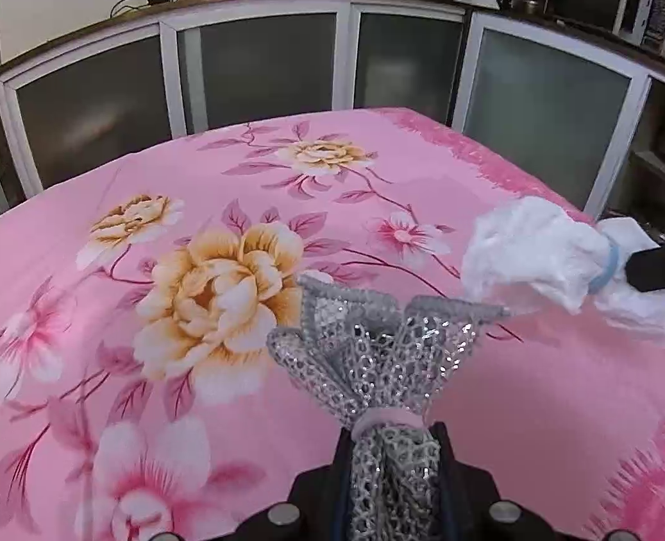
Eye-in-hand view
What's the depth of the point at (460, 241) in this frame? Reply in plain English. Answer: 289 millimeters.
What's the length of the vector from the point at (195, 196) to the point at (177, 353)? Reply in plain English. Answer: Roughly 171 millimeters in a straight line.
Range to the point at (170, 357)? Reply in plain English. Answer: That's 201 millimeters.
Tell me how much more distant the point at (437, 54) is than the point at (177, 353). Reply in plain English. Answer: Estimated 973 millimeters.
Which is nearer to the camera, would you say: the point at (195, 196) or the point at (608, 82)? Reply in plain English. Answer: The point at (195, 196), it seems.
Say the depth of the point at (358, 78). Reply in plain English. Answer: Around 1114 millimeters.
